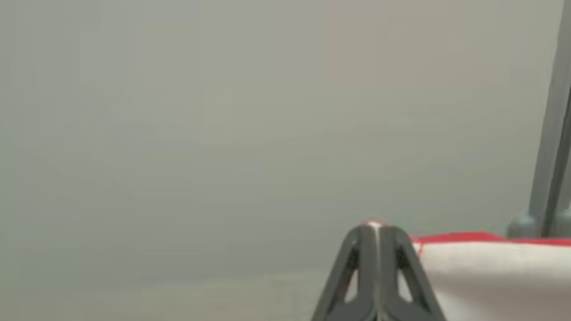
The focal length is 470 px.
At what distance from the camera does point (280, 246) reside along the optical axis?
530mm

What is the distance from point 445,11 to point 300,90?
157 mm

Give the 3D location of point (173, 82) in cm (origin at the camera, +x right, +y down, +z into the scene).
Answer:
(-10.0, -7.0, 46.7)

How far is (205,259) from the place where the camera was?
536 mm

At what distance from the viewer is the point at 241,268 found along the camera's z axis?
1.773ft

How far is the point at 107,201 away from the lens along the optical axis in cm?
51.4

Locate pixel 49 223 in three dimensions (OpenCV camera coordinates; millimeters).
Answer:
(-230, 64, 523)

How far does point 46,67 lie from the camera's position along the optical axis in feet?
1.524

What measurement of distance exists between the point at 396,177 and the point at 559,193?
20.3 cm

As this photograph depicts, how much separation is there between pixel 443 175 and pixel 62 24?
1.260 feet

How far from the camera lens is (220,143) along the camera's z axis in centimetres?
48.8

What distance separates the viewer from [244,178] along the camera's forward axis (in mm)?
501

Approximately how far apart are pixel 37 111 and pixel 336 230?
0.304m

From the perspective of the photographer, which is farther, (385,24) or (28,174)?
(28,174)

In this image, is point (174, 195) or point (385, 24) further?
point (174, 195)

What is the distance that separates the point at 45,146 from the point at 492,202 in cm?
45.9

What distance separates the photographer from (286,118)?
47.7 centimetres

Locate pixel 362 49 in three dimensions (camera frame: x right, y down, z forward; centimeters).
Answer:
(7.2, -10.5, 44.9)

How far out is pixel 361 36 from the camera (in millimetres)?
445

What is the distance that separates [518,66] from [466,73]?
55mm
